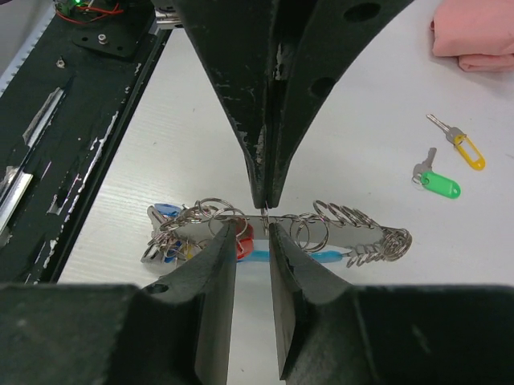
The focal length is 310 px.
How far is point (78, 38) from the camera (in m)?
0.35
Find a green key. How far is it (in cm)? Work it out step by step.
Location: (434, 182)
Edges: (420, 176), (460, 193)
Apparent size = sqrt((460 - 420)^2 + (193 - 176)^2) = 43 px
Actual size ≈ 4.9 cm
Depth = focal length * actual size / apparent size = 310 * 4.9 / 43 = 35.3 cm
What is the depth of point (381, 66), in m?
0.41
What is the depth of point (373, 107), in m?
0.38
